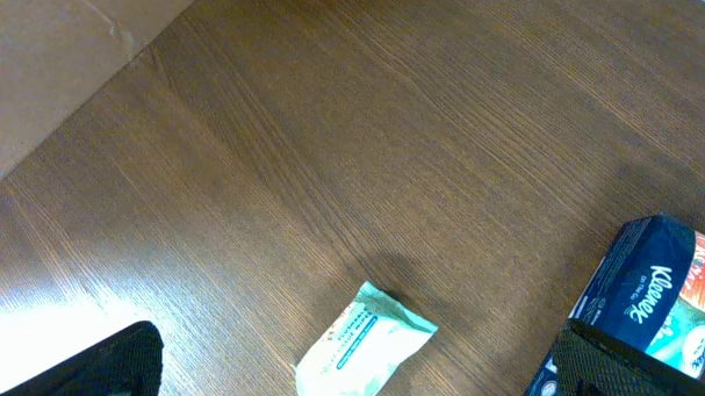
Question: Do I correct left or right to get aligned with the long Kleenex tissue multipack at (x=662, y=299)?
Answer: Right

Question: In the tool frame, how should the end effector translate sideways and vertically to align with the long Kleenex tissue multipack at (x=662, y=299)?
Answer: 20 centimeters to the right; 10 centimeters down

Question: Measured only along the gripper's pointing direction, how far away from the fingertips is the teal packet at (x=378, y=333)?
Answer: 15 centimeters

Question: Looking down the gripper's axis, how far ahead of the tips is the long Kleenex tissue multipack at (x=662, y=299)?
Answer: 13 centimeters

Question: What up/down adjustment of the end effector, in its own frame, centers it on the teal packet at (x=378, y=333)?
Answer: 14 centimeters down

